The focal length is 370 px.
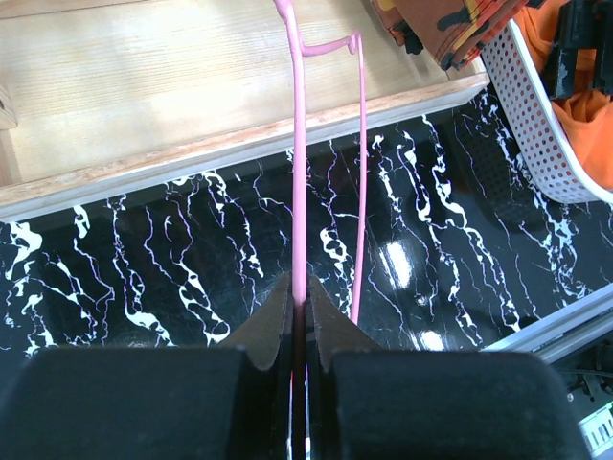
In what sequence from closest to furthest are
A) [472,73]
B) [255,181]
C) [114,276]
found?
[114,276], [255,181], [472,73]

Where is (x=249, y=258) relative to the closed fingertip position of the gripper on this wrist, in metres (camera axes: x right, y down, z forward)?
(-0.062, 0.008, 0.262)

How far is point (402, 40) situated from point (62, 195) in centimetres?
42.4

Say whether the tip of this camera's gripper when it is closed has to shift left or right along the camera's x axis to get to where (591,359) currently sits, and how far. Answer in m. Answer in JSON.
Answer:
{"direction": "right", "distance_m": 0.028}

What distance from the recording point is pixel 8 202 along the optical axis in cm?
32.6

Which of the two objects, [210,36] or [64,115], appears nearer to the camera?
[64,115]

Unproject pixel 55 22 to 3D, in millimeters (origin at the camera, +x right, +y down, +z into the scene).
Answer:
(-279, -233, 408)

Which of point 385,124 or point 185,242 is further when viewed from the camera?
point 385,124

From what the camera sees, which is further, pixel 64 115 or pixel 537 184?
pixel 537 184

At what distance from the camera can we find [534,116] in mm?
455

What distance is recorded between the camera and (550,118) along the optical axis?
0.432 metres

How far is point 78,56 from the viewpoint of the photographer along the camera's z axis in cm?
40.7

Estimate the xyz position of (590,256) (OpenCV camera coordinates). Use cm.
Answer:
(39.2, 3.2, 51.2)

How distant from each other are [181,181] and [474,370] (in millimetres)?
414

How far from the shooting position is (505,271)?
47.8 centimetres

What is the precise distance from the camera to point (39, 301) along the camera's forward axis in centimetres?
35.9

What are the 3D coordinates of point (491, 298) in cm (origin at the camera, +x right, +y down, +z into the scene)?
(23.1, 8.2, 46.6)

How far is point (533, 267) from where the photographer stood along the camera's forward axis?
488mm

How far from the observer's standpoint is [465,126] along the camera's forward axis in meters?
0.508

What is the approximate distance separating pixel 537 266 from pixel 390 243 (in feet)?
0.693

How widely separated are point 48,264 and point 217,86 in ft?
0.860

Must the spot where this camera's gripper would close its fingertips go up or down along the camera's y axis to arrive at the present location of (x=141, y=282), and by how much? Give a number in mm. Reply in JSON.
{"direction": "down", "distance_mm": 31}

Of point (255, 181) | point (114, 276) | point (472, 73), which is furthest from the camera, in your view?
point (472, 73)

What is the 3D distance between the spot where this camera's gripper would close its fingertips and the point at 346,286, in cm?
28.5

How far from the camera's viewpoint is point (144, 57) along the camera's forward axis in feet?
1.388

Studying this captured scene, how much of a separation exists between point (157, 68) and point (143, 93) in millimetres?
35
